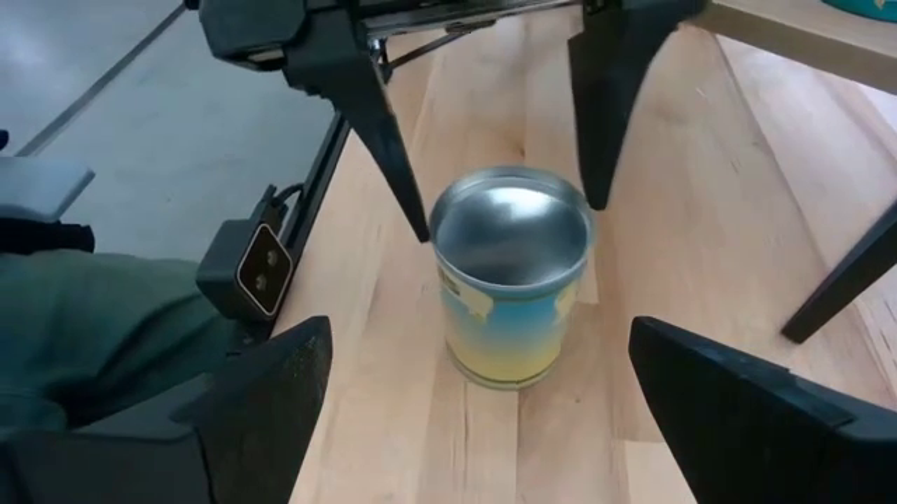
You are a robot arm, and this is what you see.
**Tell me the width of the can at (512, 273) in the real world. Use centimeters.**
5.6 centimeters

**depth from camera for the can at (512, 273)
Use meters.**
0.173 meters

